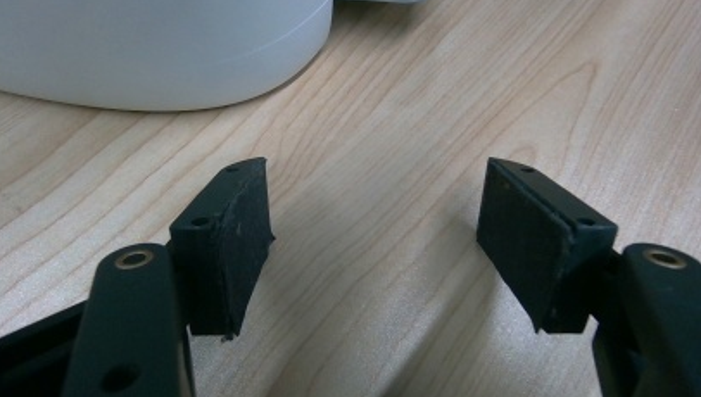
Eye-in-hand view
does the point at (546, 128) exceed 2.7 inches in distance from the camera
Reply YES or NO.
YES.
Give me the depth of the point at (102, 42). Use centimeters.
Around 9.7 centimeters.
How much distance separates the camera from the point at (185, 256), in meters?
Around 0.067 meters.
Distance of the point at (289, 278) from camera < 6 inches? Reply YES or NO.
YES.
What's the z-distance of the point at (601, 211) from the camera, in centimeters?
Around 11.0 centimeters.
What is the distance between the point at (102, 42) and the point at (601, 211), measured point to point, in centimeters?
Around 14.6 centimeters.
